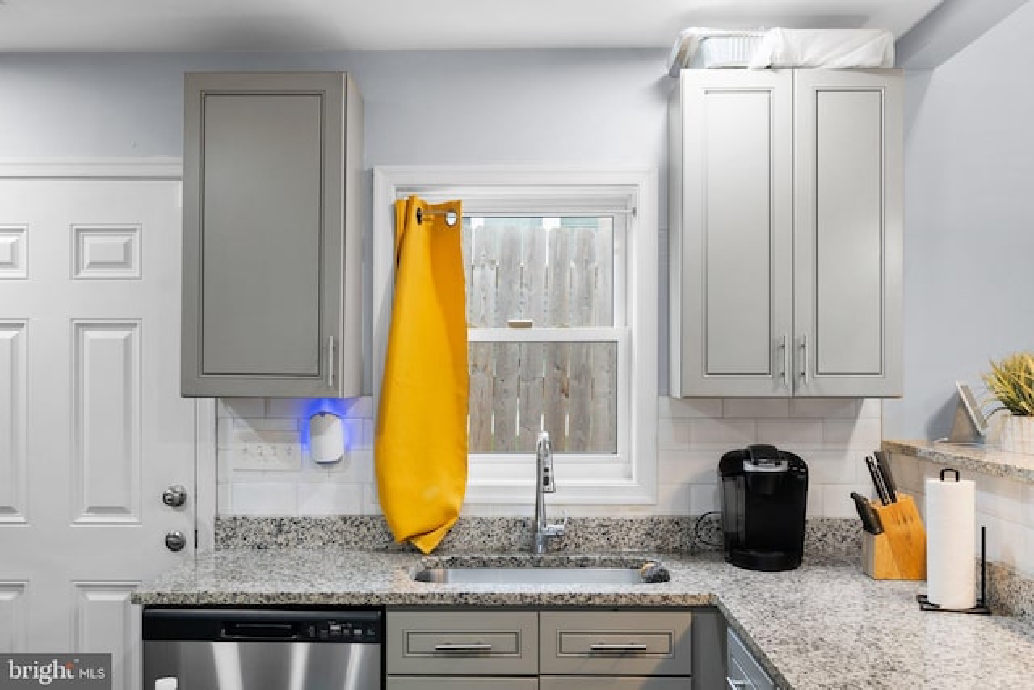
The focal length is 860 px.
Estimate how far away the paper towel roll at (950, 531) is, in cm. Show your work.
Edge pixels: (949, 470), (952, 609)
Real size ≈ 34.1 cm
Size in the image = √((952 − 949)² + (609 − 470)²) = 139 px
Distance from the camera = focal length × real size ÷ size in the image = 860 × 34.1 ÷ 139 = 211.0 cm
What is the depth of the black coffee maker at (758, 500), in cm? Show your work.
Edge pixels: (763, 444), (763, 571)
Real size ≈ 37.6 cm
Size in the image = 571 − 444 = 127 px
Distance from the camera = focal length × real size ÷ size in the image = 860 × 37.6 ÷ 127 = 254.6 cm
